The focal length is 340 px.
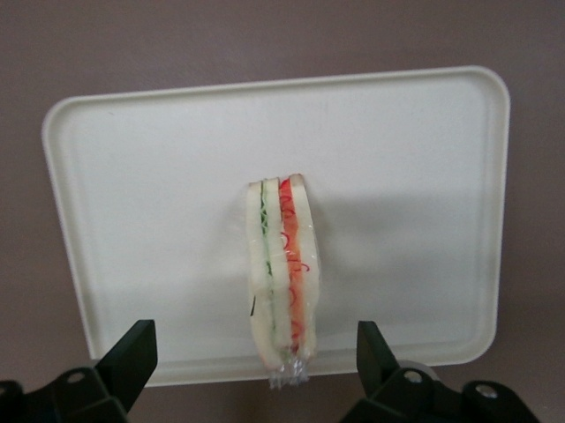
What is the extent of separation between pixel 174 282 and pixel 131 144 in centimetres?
12.7

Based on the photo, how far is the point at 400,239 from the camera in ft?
1.01

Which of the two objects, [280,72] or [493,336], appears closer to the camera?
[280,72]

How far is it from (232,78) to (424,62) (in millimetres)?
156

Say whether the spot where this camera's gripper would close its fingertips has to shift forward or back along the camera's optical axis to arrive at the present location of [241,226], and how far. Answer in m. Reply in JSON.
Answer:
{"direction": "forward", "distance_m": 0.139}

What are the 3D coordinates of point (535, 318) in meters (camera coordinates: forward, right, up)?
(0.326, 0.240, -0.098)

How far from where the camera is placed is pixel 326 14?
269 mm

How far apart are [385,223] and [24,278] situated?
0.33m

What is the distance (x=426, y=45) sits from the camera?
0.27 m

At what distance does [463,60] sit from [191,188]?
9.78 inches

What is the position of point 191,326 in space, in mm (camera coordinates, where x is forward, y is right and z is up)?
(323, -89, -105)

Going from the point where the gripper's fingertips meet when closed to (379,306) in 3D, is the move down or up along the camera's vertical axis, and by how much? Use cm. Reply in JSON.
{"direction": "down", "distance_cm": 3.2}

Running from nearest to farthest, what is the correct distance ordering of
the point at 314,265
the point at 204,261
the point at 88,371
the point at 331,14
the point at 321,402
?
1. the point at 88,371
2. the point at 314,265
3. the point at 331,14
4. the point at 204,261
5. the point at 321,402

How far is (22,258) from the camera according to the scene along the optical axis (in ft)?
1.01

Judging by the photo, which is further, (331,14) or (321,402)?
(321,402)

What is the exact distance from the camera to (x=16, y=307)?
319 mm

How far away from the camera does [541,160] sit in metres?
0.29

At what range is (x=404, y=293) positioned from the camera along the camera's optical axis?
319 millimetres

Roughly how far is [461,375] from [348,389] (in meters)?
0.11

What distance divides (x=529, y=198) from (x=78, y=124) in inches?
15.47

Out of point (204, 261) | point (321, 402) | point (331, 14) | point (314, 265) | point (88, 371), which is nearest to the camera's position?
point (88, 371)

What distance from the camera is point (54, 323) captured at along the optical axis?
12.70 inches

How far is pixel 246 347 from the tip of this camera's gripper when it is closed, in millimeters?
182

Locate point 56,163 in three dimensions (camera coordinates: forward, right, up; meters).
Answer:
(0.287, -0.193, 0.045)

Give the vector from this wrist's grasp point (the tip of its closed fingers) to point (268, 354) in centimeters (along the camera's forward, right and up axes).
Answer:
(6.6, 0.1, -4.1)

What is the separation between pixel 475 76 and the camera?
0.28 meters

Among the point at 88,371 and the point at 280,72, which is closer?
the point at 88,371
